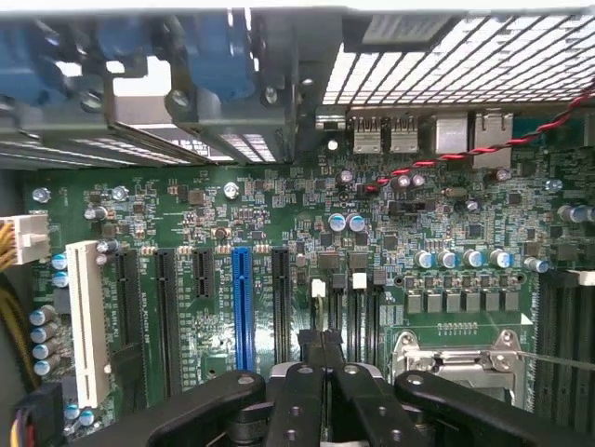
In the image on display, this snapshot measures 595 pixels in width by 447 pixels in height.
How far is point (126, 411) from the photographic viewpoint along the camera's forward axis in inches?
7.45

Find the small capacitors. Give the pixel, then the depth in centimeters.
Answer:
[337, 223], 18.8 centimeters

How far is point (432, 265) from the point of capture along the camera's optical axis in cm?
19.8

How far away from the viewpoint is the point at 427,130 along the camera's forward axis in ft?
0.576

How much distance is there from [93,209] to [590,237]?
0.868 feet

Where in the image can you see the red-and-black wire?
(483, 150)

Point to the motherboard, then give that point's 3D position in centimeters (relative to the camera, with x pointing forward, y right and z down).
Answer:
(446, 199), at (19.5, 8.0, -1.5)

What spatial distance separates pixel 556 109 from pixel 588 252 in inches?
3.30

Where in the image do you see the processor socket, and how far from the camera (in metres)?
[456, 358], 0.197 metres

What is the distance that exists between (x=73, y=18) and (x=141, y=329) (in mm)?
186

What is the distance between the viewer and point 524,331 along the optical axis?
20.2 centimetres

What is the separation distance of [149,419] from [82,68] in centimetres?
7.9

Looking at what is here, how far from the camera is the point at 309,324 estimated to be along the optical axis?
0.201m

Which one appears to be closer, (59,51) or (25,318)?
(59,51)

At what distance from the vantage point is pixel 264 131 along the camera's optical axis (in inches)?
3.64

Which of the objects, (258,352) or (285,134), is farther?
(258,352)

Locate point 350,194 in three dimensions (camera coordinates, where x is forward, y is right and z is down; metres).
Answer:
(0.195, 0.028, -0.018)

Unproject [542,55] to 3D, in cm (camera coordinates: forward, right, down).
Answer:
(10.2, 6.9, -4.9)

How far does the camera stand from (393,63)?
0.352 ft

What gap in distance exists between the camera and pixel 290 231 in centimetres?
19.6

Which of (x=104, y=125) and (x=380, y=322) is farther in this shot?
(x=380, y=322)
